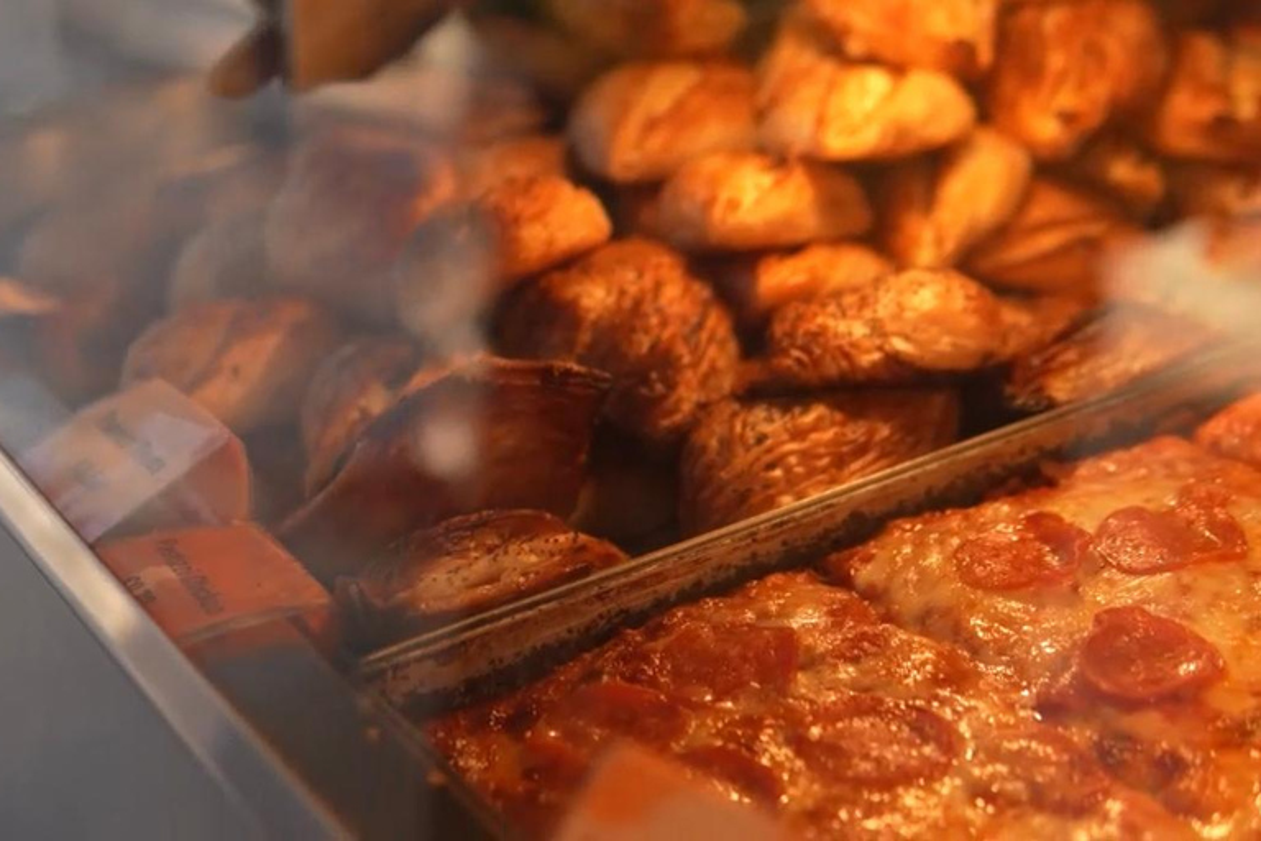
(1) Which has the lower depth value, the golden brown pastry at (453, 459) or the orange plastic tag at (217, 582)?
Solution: The orange plastic tag
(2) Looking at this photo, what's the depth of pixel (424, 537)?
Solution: About 609 millimeters
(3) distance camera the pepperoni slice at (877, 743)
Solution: About 534 millimeters
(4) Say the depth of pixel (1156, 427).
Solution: About 725 millimeters
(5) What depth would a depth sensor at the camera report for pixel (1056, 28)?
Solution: About 782 millimeters
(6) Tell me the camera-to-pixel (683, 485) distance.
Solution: About 716 millimeters
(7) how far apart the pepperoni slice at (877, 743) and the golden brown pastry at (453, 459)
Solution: About 172 millimeters
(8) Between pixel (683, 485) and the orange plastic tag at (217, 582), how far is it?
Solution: About 233 millimeters
